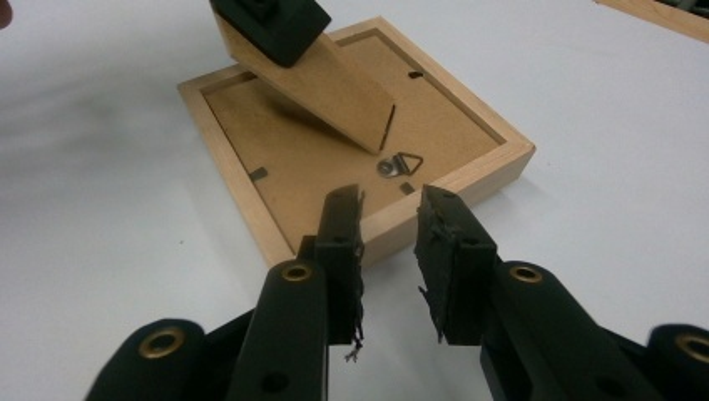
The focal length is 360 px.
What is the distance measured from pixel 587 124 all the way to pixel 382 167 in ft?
0.454

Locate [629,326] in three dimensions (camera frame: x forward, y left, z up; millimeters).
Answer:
(144, -110, -51)

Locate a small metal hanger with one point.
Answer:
(402, 164)

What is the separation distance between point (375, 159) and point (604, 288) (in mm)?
113

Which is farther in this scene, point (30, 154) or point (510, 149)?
point (30, 154)

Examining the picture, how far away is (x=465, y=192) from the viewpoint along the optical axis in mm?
157

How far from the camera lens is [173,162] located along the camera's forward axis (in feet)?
0.612

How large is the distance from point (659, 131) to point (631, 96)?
32 millimetres

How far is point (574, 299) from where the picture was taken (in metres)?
0.063

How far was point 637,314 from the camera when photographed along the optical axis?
0.482 feet

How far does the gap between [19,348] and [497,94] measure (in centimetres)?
26.2

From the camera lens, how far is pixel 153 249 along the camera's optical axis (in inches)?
6.19

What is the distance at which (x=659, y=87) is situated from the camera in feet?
0.780

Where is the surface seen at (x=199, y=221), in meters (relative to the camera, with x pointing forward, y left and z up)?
(0.167, 0.071, -0.010)

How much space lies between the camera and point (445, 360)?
0.442 feet

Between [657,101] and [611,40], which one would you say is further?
[611,40]

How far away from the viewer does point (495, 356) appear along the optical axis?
71 millimetres

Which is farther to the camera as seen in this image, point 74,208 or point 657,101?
point 657,101
